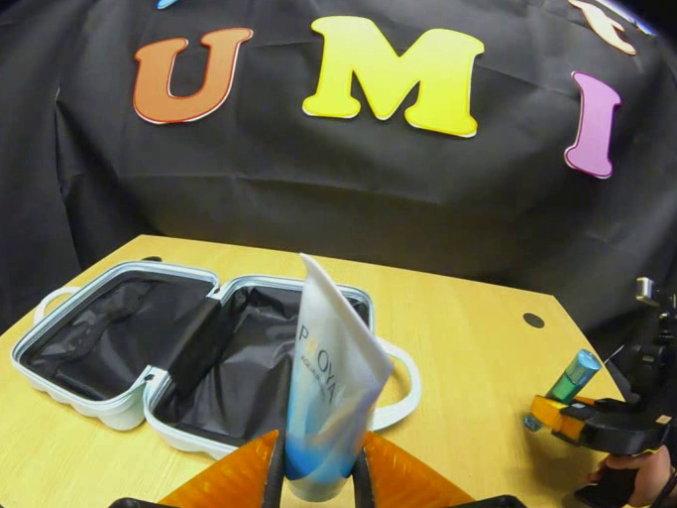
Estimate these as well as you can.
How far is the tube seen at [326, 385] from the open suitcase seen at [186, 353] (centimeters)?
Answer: Around 27.2 centimeters, point to point.
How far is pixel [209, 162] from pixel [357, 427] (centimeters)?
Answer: Around 67.2 centimeters, point to point.
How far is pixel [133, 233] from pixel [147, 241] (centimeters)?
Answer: Around 7.7 centimeters, point to point.
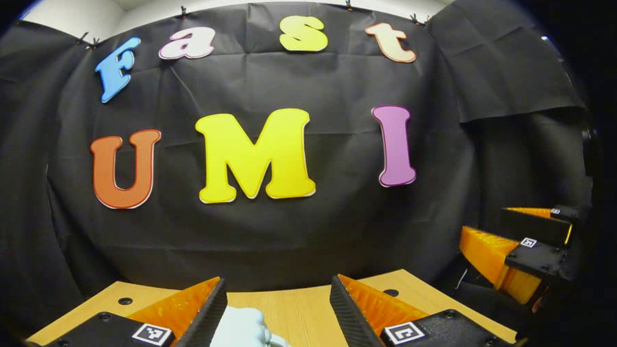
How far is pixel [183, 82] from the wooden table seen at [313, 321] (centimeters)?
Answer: Around 87.0 centimeters, point to point.
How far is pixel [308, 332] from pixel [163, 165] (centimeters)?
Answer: Around 64.1 centimeters, point to point.
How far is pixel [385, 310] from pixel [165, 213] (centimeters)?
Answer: Around 63.8 centimeters, point to point.
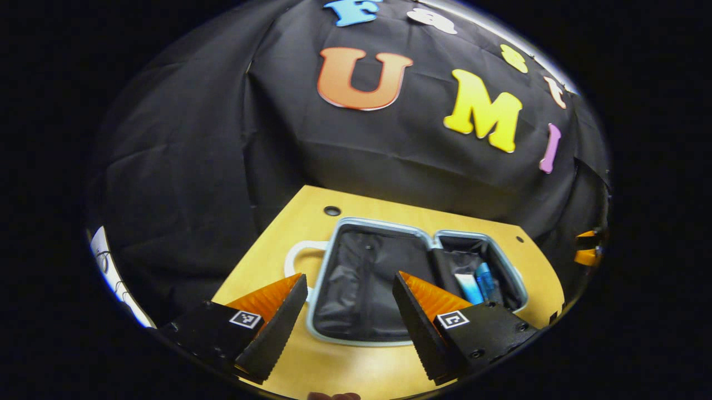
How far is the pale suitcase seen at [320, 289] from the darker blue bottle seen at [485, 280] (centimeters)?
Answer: Around 36.6 centimeters, point to point.
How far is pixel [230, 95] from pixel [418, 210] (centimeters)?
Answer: Around 76.8 centimeters, point to point.
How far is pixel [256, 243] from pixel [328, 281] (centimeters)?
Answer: Around 18.6 centimeters, point to point.
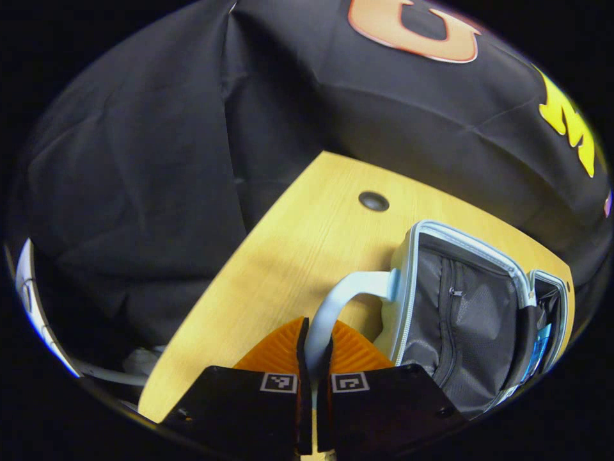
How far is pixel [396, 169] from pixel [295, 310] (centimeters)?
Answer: Around 35.9 centimeters, point to point.
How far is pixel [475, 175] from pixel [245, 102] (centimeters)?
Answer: Around 50.2 centimeters, point to point.
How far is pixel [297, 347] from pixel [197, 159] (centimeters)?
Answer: Around 38.1 centimeters, point to point.
